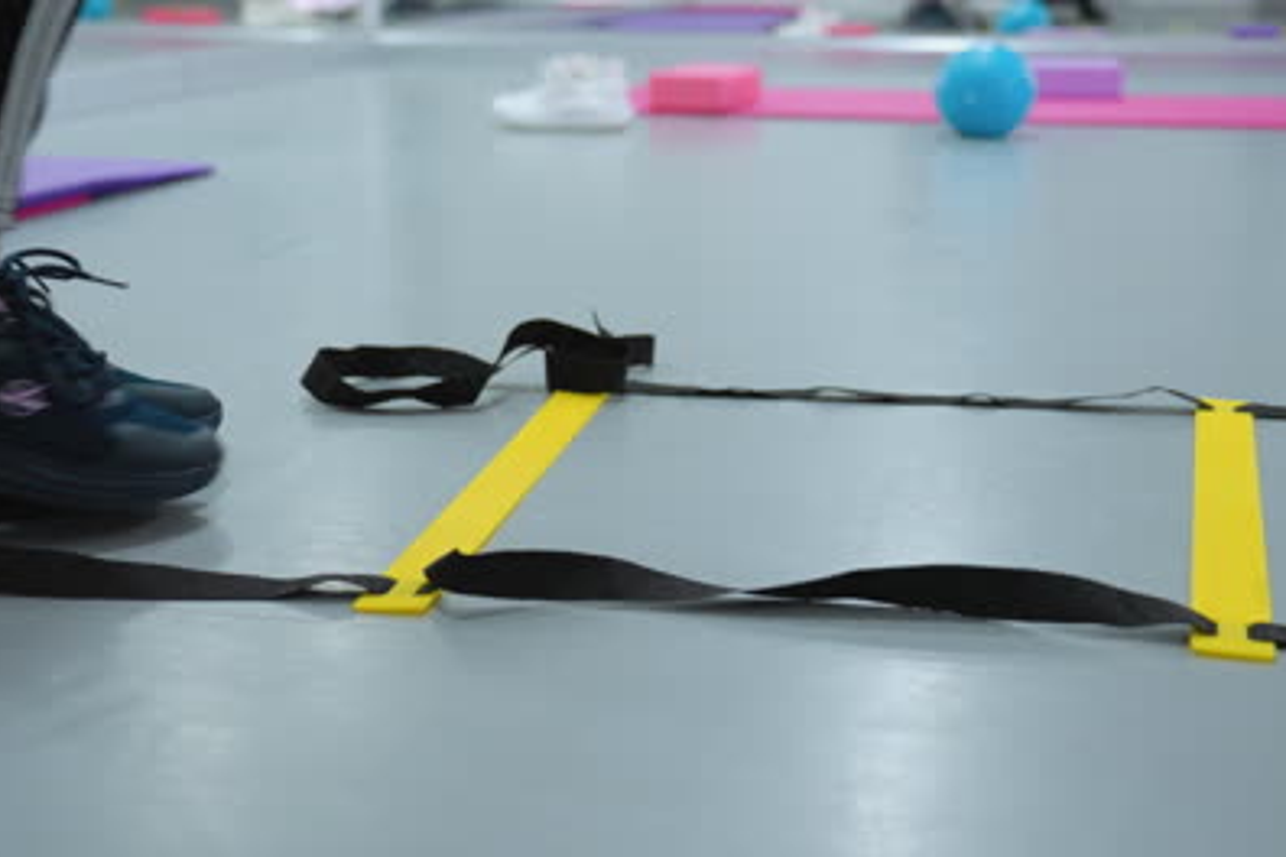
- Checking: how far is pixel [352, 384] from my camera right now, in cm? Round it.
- approx. 282cm
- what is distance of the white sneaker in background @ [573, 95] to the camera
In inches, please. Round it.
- approx. 195in
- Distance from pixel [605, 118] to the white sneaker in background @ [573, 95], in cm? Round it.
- approx. 8cm
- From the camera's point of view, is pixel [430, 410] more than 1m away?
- yes
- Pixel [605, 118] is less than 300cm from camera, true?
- no
